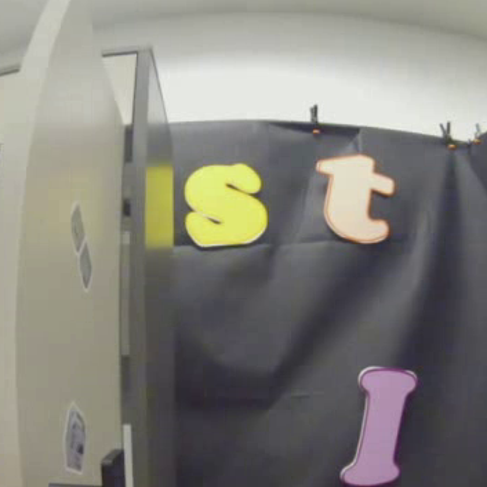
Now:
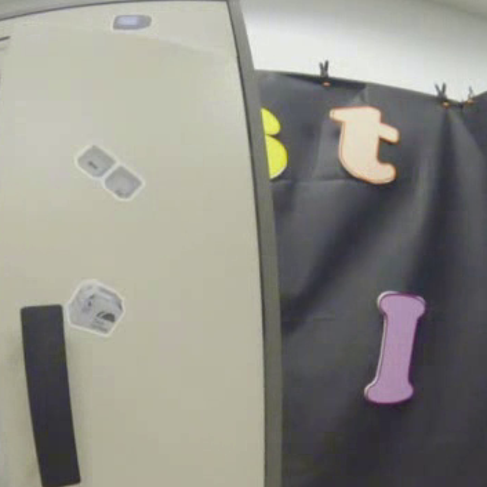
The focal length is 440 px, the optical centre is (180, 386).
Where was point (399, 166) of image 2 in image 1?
[393, 221]
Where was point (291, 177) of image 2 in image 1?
[272, 240]
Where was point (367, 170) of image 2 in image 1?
[356, 228]
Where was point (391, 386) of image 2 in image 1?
[372, 468]
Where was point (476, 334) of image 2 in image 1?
[476, 408]
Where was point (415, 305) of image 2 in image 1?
[405, 380]
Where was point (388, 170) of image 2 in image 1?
[380, 227]
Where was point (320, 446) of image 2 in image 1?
out of view
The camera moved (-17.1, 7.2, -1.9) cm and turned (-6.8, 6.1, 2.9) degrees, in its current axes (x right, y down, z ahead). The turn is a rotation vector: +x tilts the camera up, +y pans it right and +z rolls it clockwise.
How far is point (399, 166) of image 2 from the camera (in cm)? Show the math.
Match in image 1: (393, 221)
Lens distortion: too large to triangulate
Estimated depth ≈ 88.2 cm
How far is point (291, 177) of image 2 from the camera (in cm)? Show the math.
Match in image 1: (272, 240)
Lens distortion: too large to triangulate
Estimated depth ≈ 90.0 cm
